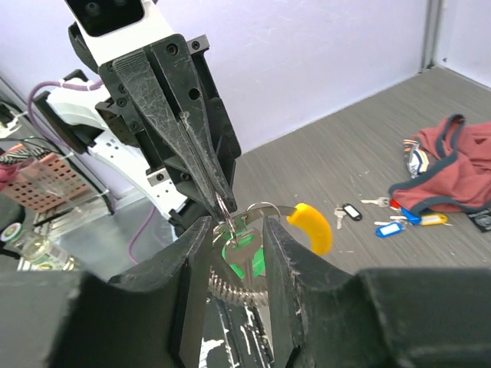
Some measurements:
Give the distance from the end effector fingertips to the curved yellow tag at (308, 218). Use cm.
6.5 cm
